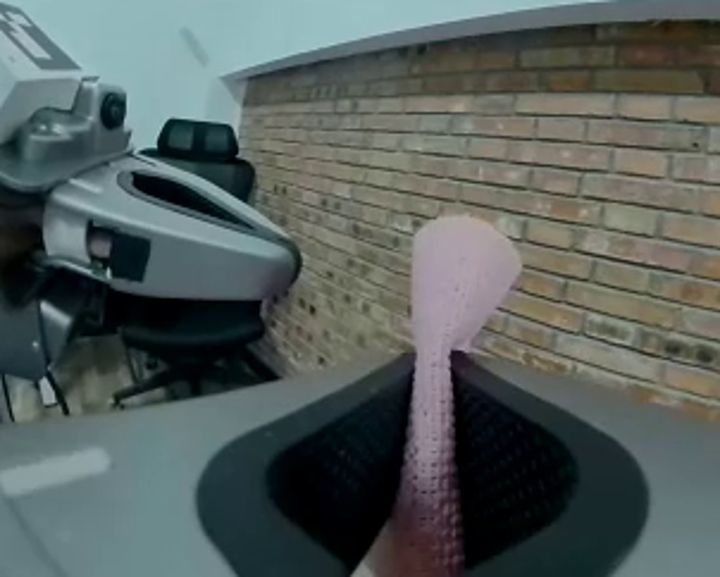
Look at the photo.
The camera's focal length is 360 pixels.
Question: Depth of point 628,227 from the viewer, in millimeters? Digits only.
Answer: 583

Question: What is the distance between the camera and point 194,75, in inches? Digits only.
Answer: 65.9

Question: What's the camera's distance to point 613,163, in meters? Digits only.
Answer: 0.574

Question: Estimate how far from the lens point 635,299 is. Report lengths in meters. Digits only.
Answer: 0.599

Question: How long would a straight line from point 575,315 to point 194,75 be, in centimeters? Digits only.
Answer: 205.6

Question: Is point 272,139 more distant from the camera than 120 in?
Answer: No

